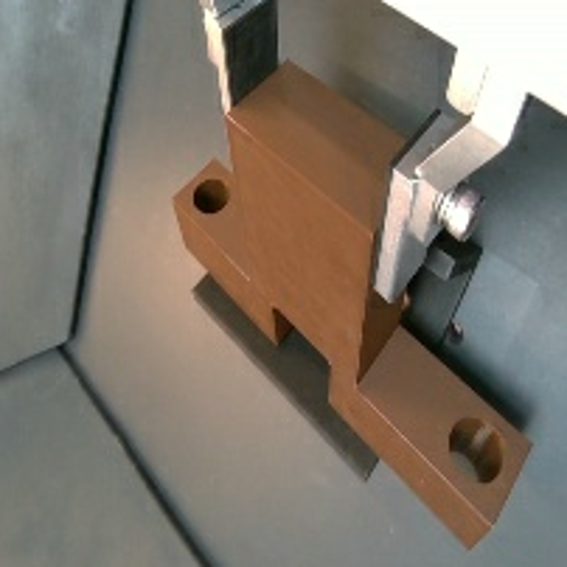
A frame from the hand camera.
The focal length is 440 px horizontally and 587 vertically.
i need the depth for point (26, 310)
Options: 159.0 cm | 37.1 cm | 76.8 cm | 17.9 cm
37.1 cm
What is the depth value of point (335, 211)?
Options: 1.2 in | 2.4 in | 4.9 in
4.9 in
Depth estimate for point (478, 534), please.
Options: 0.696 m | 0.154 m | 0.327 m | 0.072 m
0.154 m
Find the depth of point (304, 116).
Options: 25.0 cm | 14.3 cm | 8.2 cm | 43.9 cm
14.3 cm
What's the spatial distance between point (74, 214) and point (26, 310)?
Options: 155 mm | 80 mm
80 mm
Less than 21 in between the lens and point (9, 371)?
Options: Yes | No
Yes
